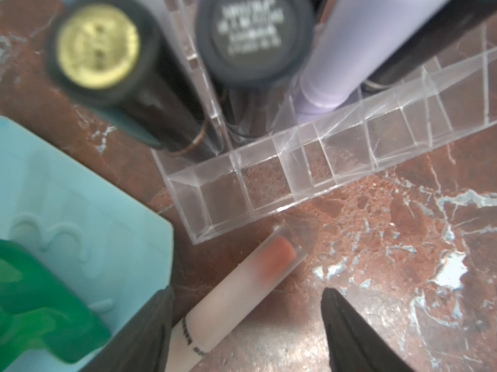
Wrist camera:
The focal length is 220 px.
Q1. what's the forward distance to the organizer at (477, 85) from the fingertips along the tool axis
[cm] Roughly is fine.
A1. Still 7 cm.

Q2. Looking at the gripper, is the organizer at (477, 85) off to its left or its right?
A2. right

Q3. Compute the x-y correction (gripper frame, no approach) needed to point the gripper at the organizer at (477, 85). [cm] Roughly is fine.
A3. Move 13 cm right and 8 cm up.

